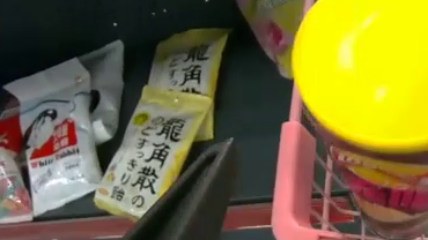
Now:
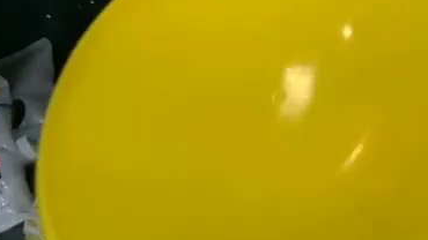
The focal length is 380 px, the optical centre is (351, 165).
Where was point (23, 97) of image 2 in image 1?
[99, 88]
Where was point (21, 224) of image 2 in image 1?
[92, 193]
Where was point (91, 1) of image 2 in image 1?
[164, 10]
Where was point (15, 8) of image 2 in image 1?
[102, 14]
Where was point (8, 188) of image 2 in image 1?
[84, 162]
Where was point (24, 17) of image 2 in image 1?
[107, 22]
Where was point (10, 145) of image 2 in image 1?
[88, 126]
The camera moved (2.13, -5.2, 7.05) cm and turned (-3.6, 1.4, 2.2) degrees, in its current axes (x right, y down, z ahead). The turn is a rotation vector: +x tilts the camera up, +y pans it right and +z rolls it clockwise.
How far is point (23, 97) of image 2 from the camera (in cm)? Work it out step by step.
Same point in image 1: (99, 88)
Lens distortion: small
Corrected for the turn = (99, 88) rotated by (3.6, -1.4, -2.2) degrees = (78, 72)
Shift in x = 78 − 23 = 55 px
Pixels from centre = 78 − 351 = -273 px
Depth = (focal length × move right − pixels from centre × move ahead) / shift = (380 × 2.13 − (-273) × 7.05) / 55 = (809.4 − (-1924.65)) / 55 = 2734.05 / 55 = 49.7 cm
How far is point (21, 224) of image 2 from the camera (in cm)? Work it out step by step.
Same point in image 1: (92, 193)
Lens distortion: small
Corrected for the turn = (92, 193) rotated by (3.6, -1.4, -2.2) degrees = (80, 180)
Shift in x = 80 − 21 = 59 px
Pixels from centre = 80 − 351 = -271 px
Depth = (focal length × move right − pixels from centre × move ahead) / shift = (380 × 2.13 − (-271) × 7.05) / 59 = (809.4 − (-1910.55)) / 59 = 2719.95 / 59 = 46.1 cm
